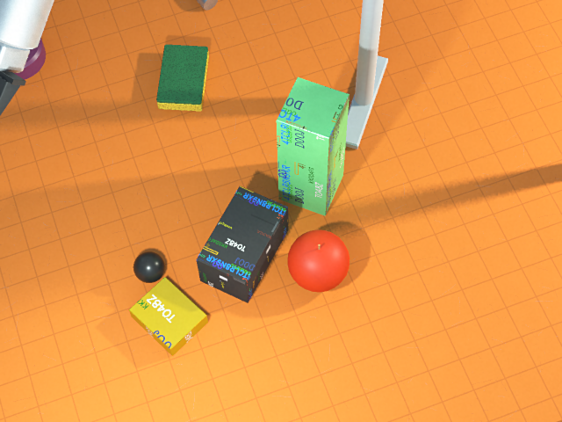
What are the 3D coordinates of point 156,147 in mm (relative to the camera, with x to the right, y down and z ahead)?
(-179, -92, 1585)

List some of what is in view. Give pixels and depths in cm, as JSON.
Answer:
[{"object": "ball", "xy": [149, 267], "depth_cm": 145.3}]

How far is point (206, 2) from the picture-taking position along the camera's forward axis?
1677 mm

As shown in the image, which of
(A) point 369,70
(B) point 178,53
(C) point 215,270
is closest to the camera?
(C) point 215,270

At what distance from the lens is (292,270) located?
1.437m

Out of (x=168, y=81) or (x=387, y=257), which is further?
(x=168, y=81)

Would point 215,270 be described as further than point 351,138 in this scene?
No

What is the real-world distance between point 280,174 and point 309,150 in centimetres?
9.8

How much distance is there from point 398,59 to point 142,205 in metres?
0.444

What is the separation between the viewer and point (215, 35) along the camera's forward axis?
1674 mm

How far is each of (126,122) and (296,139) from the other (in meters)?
0.336

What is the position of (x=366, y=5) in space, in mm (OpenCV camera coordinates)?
(109, -261, 1396)

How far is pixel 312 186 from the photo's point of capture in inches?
57.86

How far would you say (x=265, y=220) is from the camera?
4.752ft

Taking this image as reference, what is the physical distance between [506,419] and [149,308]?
48.0cm

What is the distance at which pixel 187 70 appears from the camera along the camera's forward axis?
1616 millimetres

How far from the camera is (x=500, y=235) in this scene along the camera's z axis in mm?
1512

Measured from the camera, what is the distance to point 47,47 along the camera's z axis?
5.471ft
